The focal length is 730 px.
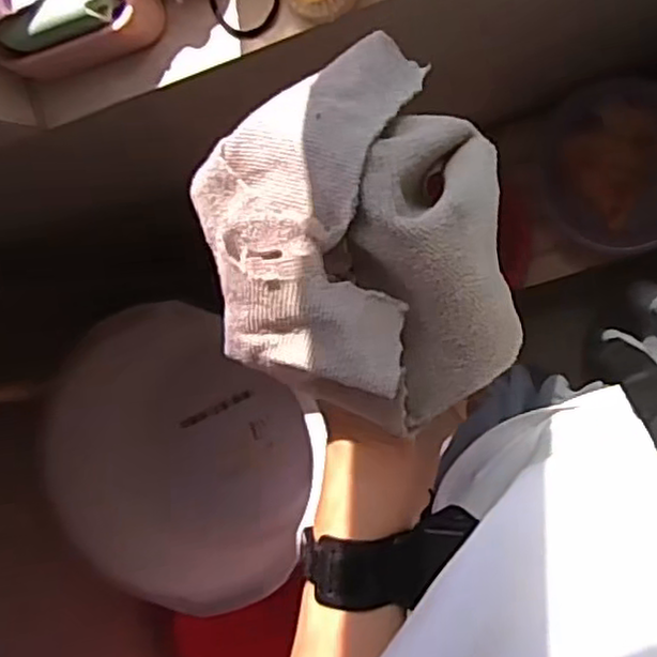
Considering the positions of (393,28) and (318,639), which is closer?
(318,639)

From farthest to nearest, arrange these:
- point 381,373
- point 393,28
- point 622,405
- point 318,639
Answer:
point 393,28, point 622,405, point 318,639, point 381,373

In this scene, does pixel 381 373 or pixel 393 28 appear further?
pixel 393 28

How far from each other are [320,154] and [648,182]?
0.858 m

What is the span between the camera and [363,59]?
1.178 ft

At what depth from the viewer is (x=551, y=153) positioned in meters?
1.048

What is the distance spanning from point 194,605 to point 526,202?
744 mm

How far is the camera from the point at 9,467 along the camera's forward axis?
1.139 m

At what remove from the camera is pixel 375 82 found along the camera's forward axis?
1.141 feet

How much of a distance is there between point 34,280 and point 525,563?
3.636ft

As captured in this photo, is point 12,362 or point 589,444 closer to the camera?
point 589,444

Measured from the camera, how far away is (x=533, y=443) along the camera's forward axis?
475 mm

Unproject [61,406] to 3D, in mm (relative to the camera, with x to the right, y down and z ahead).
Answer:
(-362, 105, 1166)

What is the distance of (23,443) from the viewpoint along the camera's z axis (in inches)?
45.42

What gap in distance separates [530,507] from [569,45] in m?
0.846

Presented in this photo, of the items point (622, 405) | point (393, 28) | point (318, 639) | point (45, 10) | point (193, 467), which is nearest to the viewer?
point (318, 639)

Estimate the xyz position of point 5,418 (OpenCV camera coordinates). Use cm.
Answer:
(-43.3, 12.1, 116.9)

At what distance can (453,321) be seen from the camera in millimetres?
339

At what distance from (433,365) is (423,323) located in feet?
0.077

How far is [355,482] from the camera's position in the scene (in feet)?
1.333

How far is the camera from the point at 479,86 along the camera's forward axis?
101.0 cm

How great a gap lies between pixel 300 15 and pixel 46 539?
856 mm

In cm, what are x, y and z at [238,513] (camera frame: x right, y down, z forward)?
(-11.8, 26.8, 115.7)
